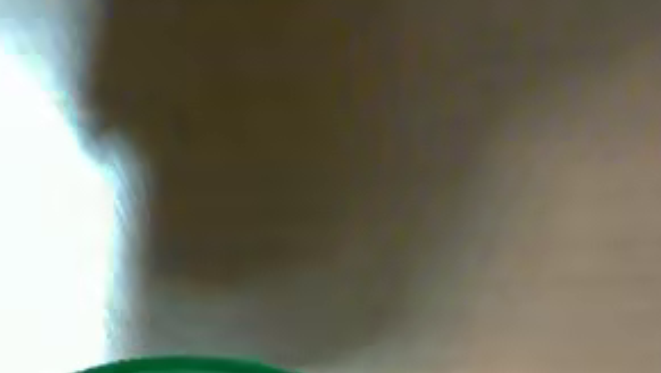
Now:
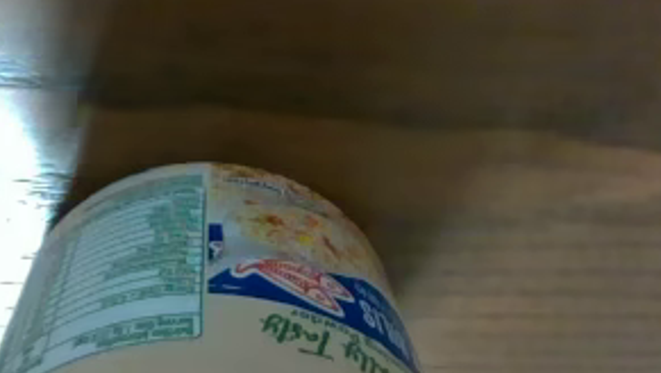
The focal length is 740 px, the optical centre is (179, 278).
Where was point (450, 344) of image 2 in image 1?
[463, 150]
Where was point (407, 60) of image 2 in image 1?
out of view
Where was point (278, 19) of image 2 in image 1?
out of view
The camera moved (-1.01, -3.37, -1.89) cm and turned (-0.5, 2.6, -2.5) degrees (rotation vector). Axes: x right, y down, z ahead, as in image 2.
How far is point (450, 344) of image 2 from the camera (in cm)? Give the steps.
Match in image 1: (463, 150)
Lens distortion: small
With the camera's turn undone = (463, 150) rotated by (0.5, -2.6, 2.5) degrees = (431, 157)
Disparity in y = 157 − 344 = -187 px
Pixels from centre = 157 − 278 = -121 px
Depth = (focal length × move down − pixels from centre × move ahead) ÷ disparity = (740 × (-3.37) − (-121) × (-1.89)) ÷ (-187) = (-2493.8 − 228.69) ÷ (-187) = -2722.49 ÷ (-187) = 14.6 cm
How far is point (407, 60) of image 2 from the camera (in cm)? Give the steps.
Match in image 1: out of view, so can't triangulate
Depth ≈ 11.5 cm
